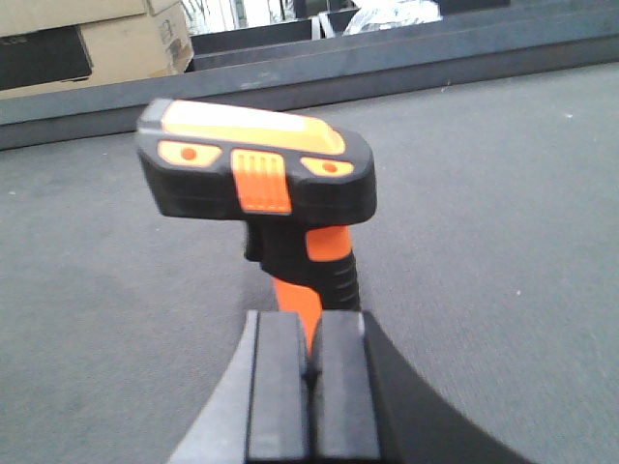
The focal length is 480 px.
Check: pixel x=117, y=208 nearer than 1.2 m to camera?
Yes.
Determine the additional camera distance of pixel x=21, y=225 over pixel x=265, y=170.
Approx. 0.342 m.
How far is it from pixel x=265, y=170 over to pixel x=376, y=282?
Approx. 0.206 m.
Need the closer of pixel x=467, y=370 and pixel x=207, y=309 to the camera.
Pixel x=467, y=370.
When you look at this picture and think about how far things are from the camera, which would you say is nearer, pixel x=498, y=68 or pixel x=376, y=282?
Pixel x=376, y=282.
